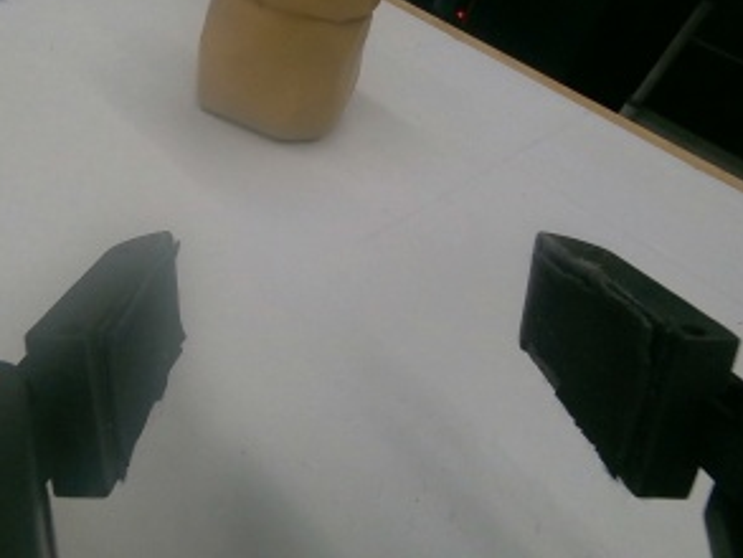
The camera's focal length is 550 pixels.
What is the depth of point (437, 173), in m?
0.268
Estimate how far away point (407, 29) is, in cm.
43.2
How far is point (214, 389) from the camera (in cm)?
14.6
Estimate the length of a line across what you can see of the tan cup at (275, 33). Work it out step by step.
True span ~ 6.6 cm
Opposite edges: (207, 21), (361, 50)
Apparent span = sqrt((361 - 207)**2 + (50 - 21)**2) = 157 px
